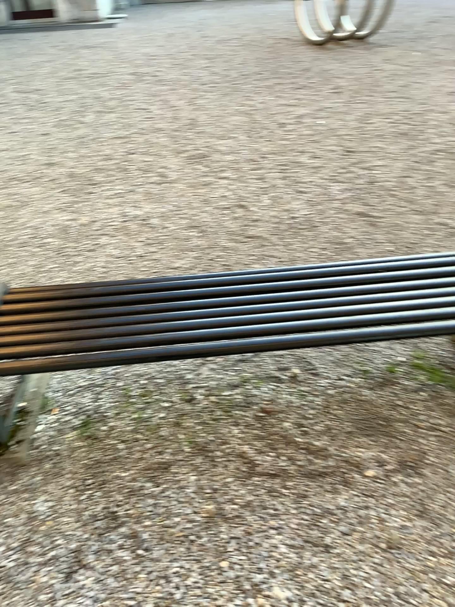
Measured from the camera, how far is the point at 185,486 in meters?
1.76

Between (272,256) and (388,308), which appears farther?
(272,256)

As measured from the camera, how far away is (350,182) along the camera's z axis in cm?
407

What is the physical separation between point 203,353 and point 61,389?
2.76 feet

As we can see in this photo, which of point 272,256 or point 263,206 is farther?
point 263,206

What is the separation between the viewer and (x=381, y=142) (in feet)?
15.9

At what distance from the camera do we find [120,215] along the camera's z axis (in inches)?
146

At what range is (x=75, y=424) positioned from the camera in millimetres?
2023

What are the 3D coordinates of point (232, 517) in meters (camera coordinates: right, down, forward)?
(0.02, 0.72, 1.65)

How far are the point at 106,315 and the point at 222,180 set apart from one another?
8.58ft

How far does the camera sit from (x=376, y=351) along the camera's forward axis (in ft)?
7.74

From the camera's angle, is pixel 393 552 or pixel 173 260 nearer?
pixel 393 552

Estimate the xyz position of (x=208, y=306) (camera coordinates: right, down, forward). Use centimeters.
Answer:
(-7, 3, 187)

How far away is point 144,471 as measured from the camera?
182cm

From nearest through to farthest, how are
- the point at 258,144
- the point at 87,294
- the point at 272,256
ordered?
the point at 87,294, the point at 272,256, the point at 258,144

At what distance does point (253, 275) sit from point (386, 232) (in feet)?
5.23

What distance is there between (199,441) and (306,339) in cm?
61

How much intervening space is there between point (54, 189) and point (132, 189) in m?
0.67

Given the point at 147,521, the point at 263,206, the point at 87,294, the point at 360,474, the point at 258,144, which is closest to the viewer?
the point at 147,521

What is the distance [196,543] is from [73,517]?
1.43ft

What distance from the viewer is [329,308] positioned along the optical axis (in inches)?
71.5

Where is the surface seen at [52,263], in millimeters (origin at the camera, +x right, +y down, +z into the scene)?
(-1094, -212, 3143)

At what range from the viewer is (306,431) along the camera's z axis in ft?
6.38
